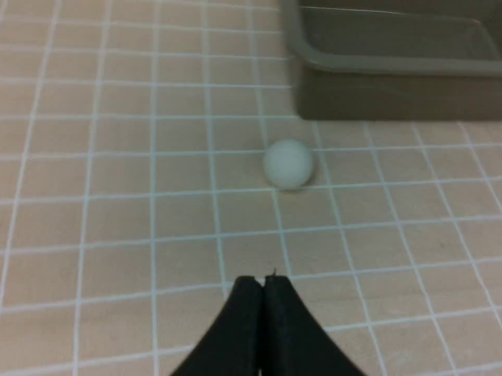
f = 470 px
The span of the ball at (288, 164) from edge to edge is 4cm.
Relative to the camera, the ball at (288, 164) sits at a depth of 36cm.
